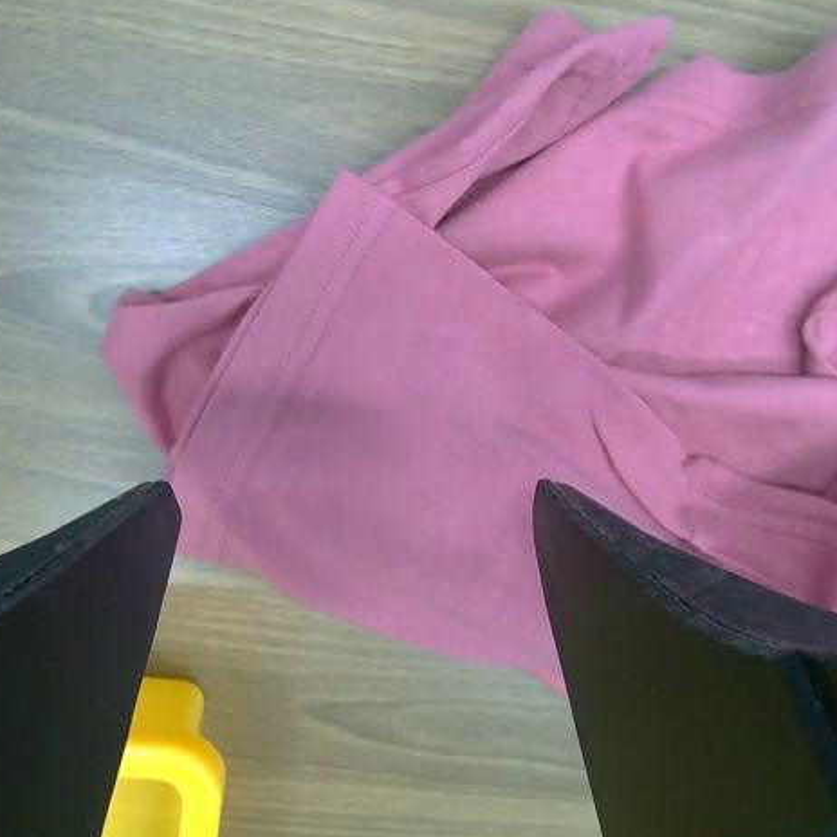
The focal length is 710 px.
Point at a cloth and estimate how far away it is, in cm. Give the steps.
Pixel: (668, 300)
Edge pixels: (528, 28), (531, 673)
Apparent size = sqrt((531 - 528)**2 + (673 - 28)**2) = 645 px
Physical size ~ 23.4 cm
Depth = focal length * physical size / apparent size = 710 * 23.4 / 645 = 25.8 cm
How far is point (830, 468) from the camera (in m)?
0.271
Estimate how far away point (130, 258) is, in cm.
24.0
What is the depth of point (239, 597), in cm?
26.5
